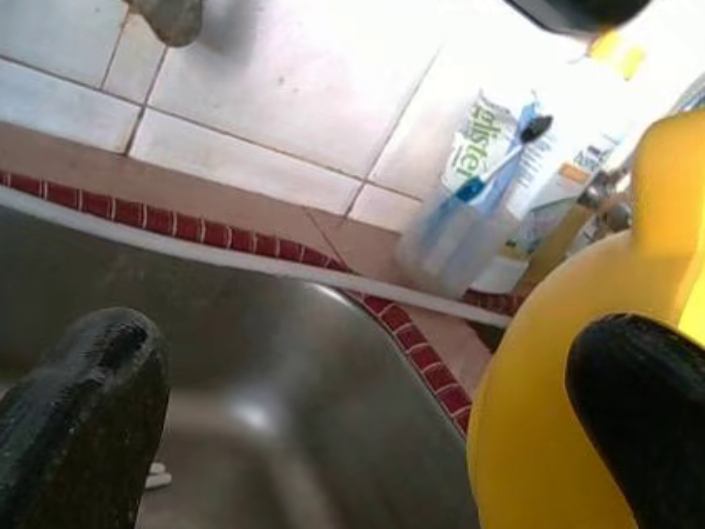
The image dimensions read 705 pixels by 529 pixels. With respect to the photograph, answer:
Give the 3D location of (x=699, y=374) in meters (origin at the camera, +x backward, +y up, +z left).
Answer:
(-0.078, -0.013, -0.040)

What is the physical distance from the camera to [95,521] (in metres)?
0.07

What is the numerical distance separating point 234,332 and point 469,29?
0.28 metres

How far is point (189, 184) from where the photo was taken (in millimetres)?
463

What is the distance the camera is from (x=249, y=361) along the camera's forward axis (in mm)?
474

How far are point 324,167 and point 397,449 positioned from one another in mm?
225

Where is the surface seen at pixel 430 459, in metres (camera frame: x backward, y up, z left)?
(-0.408, -0.120, -0.048)

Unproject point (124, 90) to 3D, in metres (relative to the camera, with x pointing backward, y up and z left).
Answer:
(-0.424, 0.108, 0.144)

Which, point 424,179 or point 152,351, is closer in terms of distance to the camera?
point 152,351

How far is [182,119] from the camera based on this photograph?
0.45 meters

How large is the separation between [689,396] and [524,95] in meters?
0.39

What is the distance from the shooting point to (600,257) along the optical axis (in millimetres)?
130

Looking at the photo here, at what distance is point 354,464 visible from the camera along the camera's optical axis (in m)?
0.45

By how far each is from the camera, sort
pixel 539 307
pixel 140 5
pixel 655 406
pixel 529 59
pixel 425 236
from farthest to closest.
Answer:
pixel 529 59 > pixel 425 236 > pixel 140 5 > pixel 539 307 > pixel 655 406

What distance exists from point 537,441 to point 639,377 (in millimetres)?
30

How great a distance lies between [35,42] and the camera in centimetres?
38.5

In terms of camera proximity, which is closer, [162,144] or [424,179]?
[162,144]

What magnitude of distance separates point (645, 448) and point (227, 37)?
1.330ft

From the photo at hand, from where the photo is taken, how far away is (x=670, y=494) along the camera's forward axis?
0.08 meters

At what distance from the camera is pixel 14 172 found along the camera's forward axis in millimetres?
362

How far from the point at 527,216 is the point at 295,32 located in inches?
9.27

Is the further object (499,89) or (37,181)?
(499,89)

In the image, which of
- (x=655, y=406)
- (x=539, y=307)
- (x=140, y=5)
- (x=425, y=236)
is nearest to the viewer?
(x=655, y=406)
